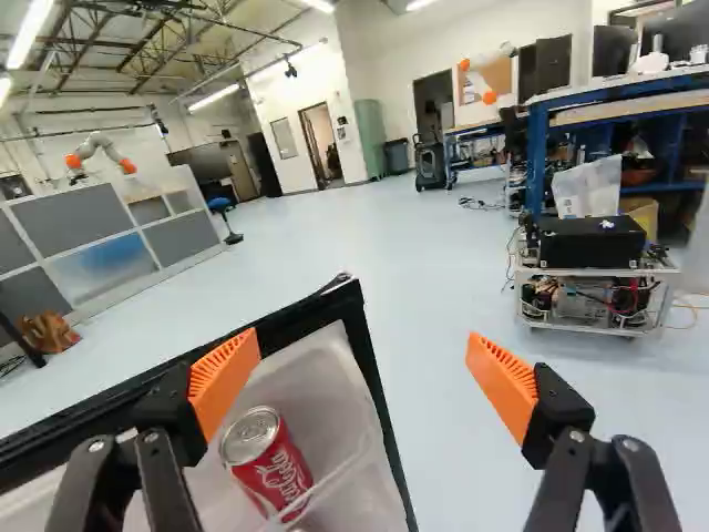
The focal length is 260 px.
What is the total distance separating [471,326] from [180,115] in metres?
9.98

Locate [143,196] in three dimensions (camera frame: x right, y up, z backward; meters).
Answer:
(-2.550, 0.934, -3.003)

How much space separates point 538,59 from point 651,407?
6683 mm

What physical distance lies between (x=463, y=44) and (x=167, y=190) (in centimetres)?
653.1

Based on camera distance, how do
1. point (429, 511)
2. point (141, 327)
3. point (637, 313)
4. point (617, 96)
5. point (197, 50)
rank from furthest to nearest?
point (197, 50)
point (141, 327)
point (617, 96)
point (637, 313)
point (429, 511)

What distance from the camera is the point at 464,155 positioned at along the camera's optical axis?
4.42 m

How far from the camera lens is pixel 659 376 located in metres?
0.94

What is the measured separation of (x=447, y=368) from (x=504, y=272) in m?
0.96

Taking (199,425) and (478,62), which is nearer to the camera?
(199,425)

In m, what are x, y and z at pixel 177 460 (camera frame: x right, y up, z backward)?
(-0.067, -0.066, -0.093)

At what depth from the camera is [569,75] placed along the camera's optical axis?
5.13 m

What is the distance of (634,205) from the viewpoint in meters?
1.57

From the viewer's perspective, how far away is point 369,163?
6849 millimetres

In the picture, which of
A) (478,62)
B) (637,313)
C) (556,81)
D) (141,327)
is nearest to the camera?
(637,313)

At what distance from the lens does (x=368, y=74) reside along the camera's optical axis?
664.5cm

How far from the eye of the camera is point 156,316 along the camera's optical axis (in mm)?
2357

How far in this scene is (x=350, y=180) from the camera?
719.6 centimetres

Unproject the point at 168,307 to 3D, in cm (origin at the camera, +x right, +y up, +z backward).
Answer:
(-185.1, -28.1, -248.1)

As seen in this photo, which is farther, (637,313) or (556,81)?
(556,81)

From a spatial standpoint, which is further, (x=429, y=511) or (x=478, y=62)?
(x=478, y=62)

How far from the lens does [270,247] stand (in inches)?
139.47

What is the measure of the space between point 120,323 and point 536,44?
774.7 centimetres

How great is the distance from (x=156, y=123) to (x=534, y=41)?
9423mm
